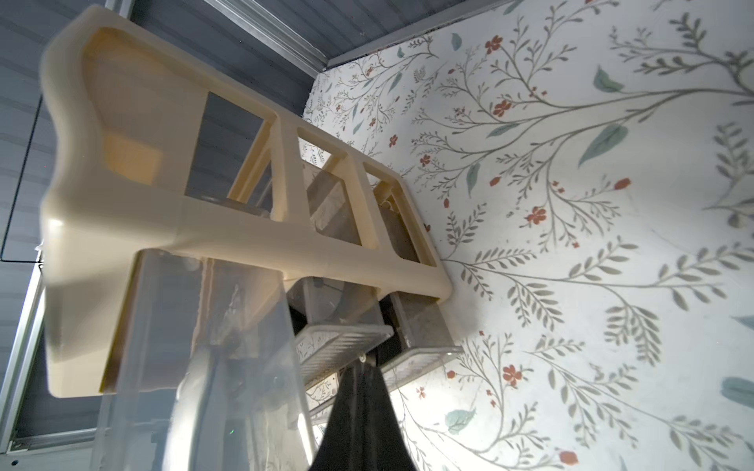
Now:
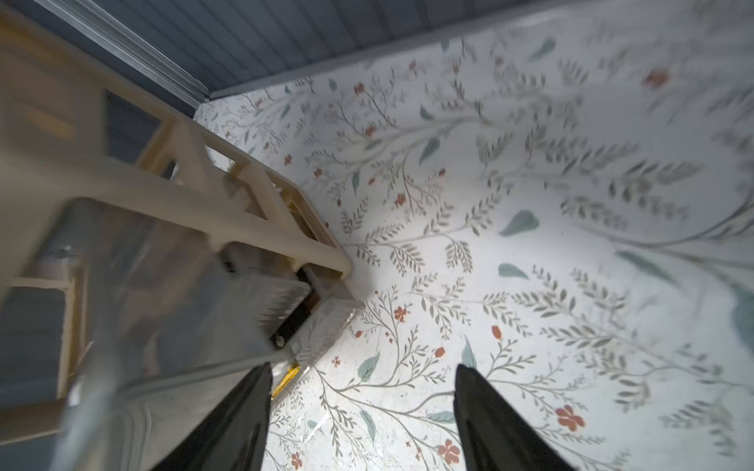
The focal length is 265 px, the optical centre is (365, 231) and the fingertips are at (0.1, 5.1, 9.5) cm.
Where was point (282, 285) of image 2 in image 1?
[358, 332]
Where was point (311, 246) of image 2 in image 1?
[402, 271]
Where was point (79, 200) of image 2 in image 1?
[147, 251]
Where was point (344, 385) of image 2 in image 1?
[427, 424]
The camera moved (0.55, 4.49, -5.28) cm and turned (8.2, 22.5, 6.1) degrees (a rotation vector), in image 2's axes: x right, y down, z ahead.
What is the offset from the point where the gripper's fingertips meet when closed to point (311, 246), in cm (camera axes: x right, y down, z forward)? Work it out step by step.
Match in image 1: (402, 271)
Lens distortion: small
Corrected for the turn = (402, 271) rotated by (-8.2, -22.5, -6.1) degrees = (302, 314)
Shift in y = 314 - 246 = 68 px
Pixels from centre = 314 - 231 = 83 px
Depth = (focal length × move down - pixels from centre × move ahead) / shift = (265 × 4.49 - 83 × (-5.28)) / 68 = (1189.85 - (-438.24)) / 68 = 1628.09 / 68 = 23.9 cm
Right of the camera = (x - centre x) × depth / focal length = (311 - 365) × 23.9 / 265 = -4.9 cm
Down from the camera = (y - centre y) × depth / focal length = (246 - 231) × 23.9 / 265 = 1.4 cm
From the fingertips = (right, down, depth) - fingertips = (-4.9, 1.4, 23.9) - (0.1, 5.1, 9.5) = (-5.0, -3.7, 14.4) cm
Is that point where the fingertips would close? no
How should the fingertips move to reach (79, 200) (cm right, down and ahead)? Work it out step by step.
Match in image 1: (147, 251)
Lens distortion: small
Corrected for the turn = (147, 251) rotated by (-8.2, -22.5, -6.1) degrees = (-141, 365)
Shift in x = -141 - 79 = -220 px
Pixels from centre = -141 - 365 = -506 px
Depth = (focal length × move right - pixels from centre × move ahead) / shift = (265 × 0.55 - (-506) × (-5.28)) / (-220) = (145.75 - 2671.68) / (-220) = -2525.93 / (-220) = 11.5 cm
Right of the camera ≈ -12.5 cm
Down from the camera ≈ -1.2 cm
From the fingertips = (right, down, depth) - fingertips = (-12.5, -1.2, 11.5) - (0.1, 5.1, 9.5) = (-12.6, -6.3, 2.0) cm
Is that point where the fingertips would close? no
